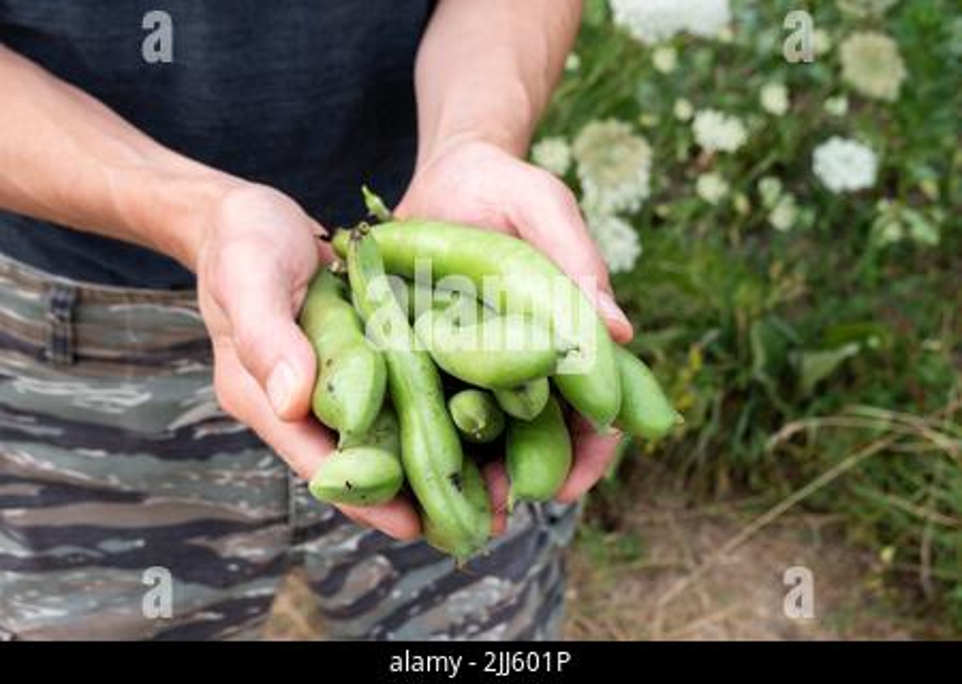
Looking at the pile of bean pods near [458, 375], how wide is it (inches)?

7.2

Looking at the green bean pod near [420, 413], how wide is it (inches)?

0.8

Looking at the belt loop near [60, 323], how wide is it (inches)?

0.5

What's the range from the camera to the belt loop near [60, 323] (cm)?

112.2

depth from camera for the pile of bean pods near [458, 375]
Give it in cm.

92.6

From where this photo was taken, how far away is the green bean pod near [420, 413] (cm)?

93.1

